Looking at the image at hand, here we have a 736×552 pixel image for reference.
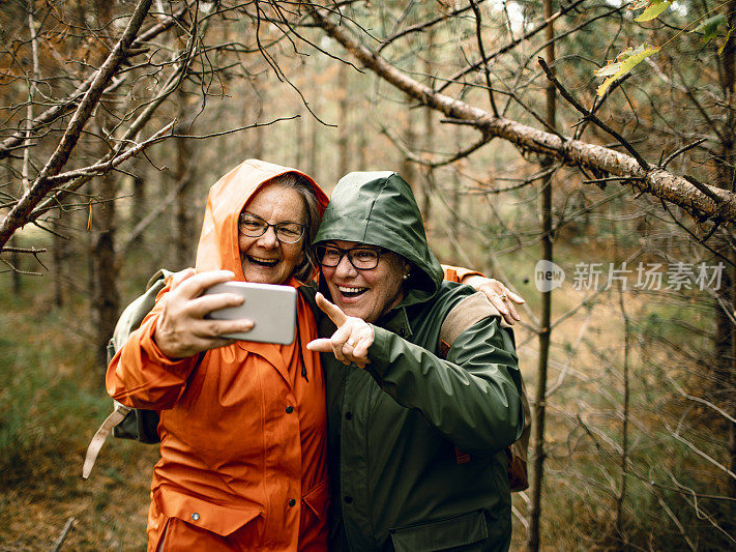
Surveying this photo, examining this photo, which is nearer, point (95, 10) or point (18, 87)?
point (95, 10)

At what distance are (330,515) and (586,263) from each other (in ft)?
12.7

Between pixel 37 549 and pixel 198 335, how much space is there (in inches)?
130

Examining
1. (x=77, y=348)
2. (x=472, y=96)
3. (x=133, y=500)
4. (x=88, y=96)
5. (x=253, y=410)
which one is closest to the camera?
(x=88, y=96)

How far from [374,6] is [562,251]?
3.55 m

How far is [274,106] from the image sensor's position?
13.3 m

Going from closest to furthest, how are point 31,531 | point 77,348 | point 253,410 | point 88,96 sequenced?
1. point 88,96
2. point 253,410
3. point 31,531
4. point 77,348

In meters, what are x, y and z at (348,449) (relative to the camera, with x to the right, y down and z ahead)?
(-0.09, 0.77, 2.01)

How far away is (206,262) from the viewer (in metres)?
1.96

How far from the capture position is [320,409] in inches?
81.1

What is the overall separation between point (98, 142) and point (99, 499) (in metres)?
3.54

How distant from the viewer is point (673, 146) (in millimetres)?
3576

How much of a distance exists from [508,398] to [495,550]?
83cm

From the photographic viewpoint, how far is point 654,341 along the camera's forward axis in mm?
4573

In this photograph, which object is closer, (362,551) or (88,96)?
(88,96)

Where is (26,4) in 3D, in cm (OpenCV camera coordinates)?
(-218, -173, 280)

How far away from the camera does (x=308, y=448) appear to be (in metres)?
1.99

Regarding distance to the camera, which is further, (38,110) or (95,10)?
(38,110)

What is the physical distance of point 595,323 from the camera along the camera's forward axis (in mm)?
8212

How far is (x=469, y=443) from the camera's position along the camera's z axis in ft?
5.20

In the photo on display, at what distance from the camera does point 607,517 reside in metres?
4.35

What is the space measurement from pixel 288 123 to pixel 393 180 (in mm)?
17367

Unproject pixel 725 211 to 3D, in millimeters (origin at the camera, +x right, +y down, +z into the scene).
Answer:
(1310, -236, 1719)
